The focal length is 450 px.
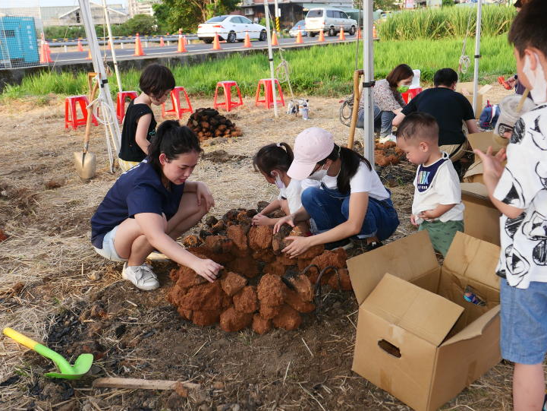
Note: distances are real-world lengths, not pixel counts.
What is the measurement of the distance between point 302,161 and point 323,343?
37.1 inches

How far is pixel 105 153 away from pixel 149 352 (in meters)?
4.65

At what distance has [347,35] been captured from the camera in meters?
24.1

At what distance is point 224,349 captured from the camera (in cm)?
221

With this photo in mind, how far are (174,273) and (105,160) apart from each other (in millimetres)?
3888

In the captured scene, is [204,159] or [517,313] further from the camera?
[204,159]

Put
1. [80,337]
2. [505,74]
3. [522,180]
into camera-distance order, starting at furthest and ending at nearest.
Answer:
[505,74]
[80,337]
[522,180]

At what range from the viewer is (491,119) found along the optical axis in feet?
17.7

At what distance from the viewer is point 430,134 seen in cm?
253

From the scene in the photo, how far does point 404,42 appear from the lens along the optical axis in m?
15.4

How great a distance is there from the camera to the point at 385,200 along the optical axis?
2.89 metres

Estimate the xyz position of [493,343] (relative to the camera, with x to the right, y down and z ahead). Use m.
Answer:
(0.93, 0.58, 1.86)

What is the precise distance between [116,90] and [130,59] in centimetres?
365

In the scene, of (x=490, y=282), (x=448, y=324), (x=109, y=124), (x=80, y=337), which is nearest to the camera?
(x=448, y=324)

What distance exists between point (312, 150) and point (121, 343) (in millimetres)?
1373

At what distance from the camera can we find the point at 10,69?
11284 mm

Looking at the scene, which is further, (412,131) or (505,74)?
(505,74)

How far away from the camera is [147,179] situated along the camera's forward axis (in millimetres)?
2495

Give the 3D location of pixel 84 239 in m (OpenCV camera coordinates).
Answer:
(-1.46, 0.27, 3.59)

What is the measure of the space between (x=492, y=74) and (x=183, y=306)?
10.3 m

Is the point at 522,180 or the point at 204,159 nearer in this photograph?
the point at 522,180

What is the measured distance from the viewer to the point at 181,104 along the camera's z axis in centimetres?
987

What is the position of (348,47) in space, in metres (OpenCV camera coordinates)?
(2.35, -4.92, 13.95)
